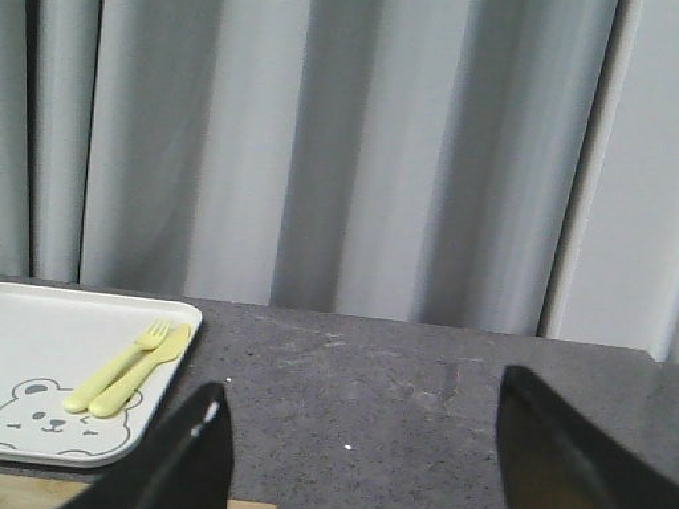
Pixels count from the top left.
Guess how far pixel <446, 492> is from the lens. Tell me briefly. The z-distance from the camera to pixel <446, 492> is 49.5 cm.
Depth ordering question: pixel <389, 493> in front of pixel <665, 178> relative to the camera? yes
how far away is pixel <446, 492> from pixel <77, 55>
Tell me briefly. As the crow flies, pixel <77, 55> to pixel <446, 492> is 54.9 cm.
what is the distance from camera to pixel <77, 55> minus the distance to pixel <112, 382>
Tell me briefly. The extra depth of pixel <77, 55> over pixel <112, 382> is 11.5 cm.
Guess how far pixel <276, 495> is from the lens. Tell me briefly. The camera's distance to pixel <276, 495> comes out to 47.1 cm.
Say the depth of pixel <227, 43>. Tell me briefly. The z-distance from the camera to pixel <227, 43> is 71.7 cm.
